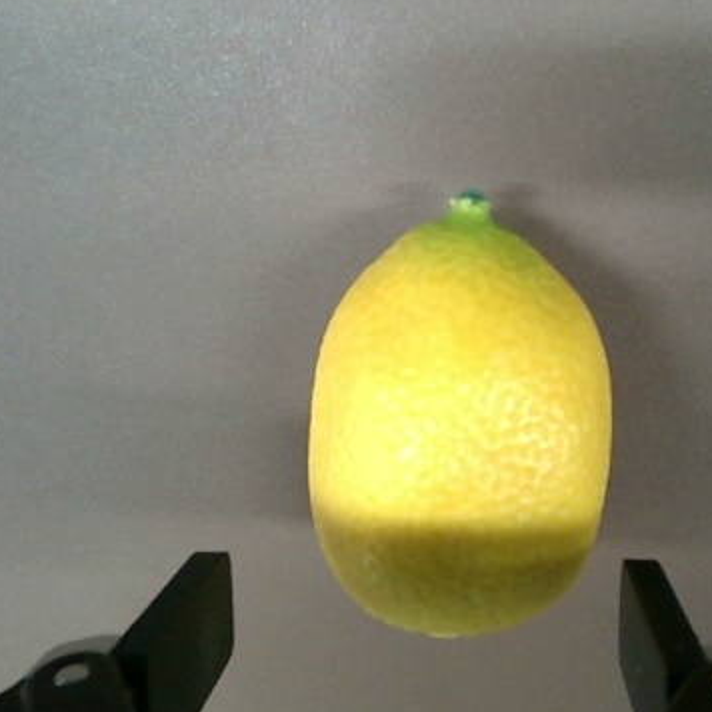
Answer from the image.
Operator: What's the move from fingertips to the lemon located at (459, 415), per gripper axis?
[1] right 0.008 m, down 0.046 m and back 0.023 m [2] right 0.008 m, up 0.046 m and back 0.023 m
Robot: [2] right 0.008 m, up 0.046 m and back 0.023 m
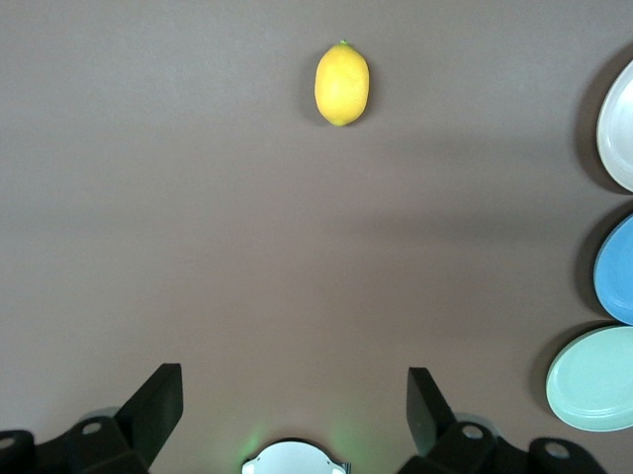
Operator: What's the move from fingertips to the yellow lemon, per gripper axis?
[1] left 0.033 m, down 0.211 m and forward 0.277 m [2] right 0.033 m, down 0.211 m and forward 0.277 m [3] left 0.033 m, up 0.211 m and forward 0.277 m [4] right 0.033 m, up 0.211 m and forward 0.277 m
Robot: [4] right 0.033 m, up 0.211 m and forward 0.277 m
